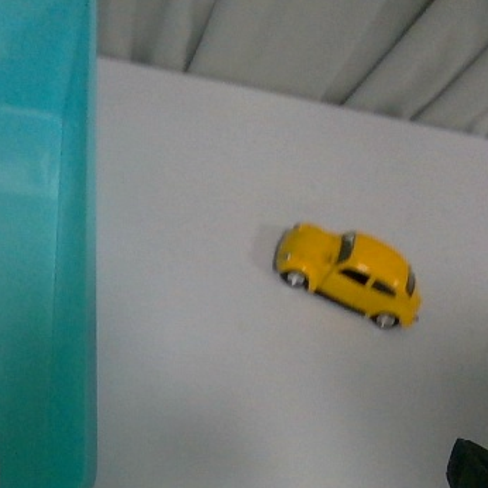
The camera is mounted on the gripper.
The toy seen at (350,268) is approximately 47 mm in width.
The distance from the camera to the toy seen at (350,268) comes out to 369 mm.
The true length of the toy seen at (350,268), not its pixel size, is 100 mm.
